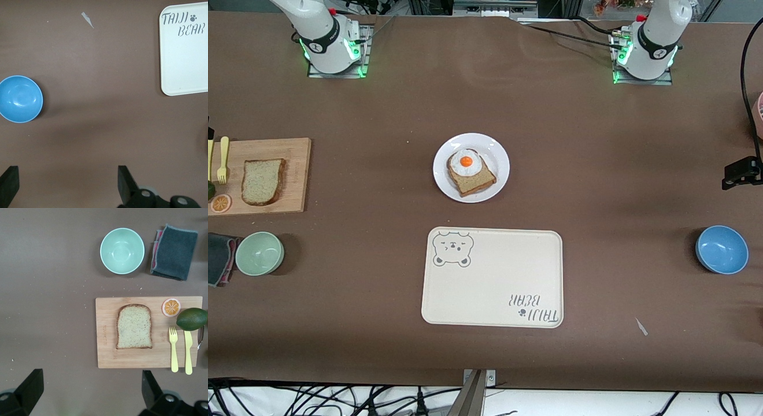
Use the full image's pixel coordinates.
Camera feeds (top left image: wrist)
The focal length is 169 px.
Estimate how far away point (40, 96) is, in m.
0.487
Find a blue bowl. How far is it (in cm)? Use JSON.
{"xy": [18, 98], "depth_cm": 51.1}
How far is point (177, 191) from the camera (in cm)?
59.8
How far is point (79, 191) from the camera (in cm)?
58.4
